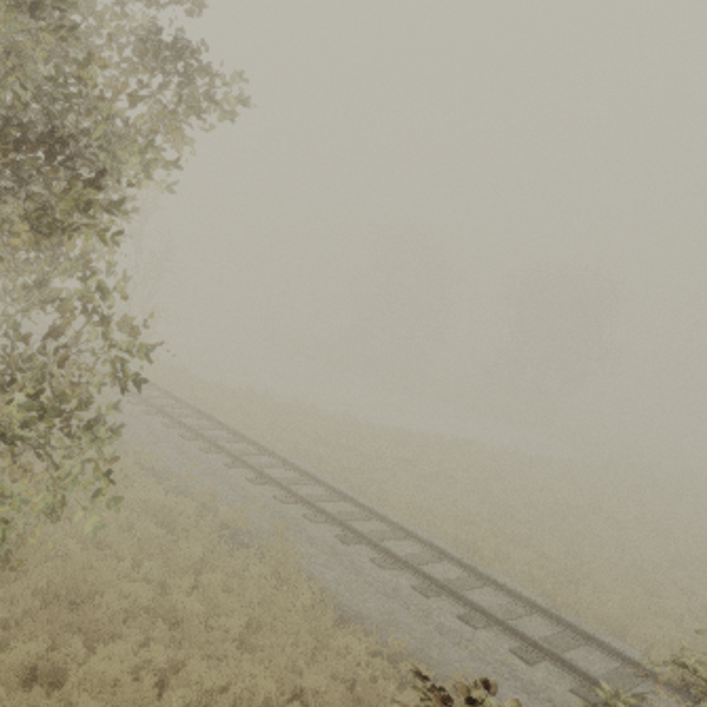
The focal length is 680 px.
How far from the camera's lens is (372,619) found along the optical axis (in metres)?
11.5

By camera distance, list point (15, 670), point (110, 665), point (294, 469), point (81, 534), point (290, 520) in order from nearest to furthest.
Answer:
point (15, 670) → point (110, 665) → point (81, 534) → point (290, 520) → point (294, 469)

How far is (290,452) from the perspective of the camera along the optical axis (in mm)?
21125

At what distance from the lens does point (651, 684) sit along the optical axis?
12039mm

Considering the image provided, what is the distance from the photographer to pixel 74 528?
37.0 feet

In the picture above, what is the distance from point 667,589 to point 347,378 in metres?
30.5

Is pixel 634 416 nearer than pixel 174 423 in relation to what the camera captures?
No

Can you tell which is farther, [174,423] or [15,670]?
[174,423]

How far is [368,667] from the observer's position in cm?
1063

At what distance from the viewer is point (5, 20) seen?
4.09m

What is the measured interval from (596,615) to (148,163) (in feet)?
42.3

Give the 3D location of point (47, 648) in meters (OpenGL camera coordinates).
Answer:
(-3.93, -3.76, -8.29)

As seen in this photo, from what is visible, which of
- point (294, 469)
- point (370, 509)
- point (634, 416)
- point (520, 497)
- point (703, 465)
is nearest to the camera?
point (370, 509)

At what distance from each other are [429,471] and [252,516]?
408 inches

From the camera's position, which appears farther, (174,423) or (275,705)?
(174,423)

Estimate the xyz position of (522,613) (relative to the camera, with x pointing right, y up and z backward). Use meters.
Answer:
(2.95, -4.69, -13.13)

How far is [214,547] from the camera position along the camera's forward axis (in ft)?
39.7
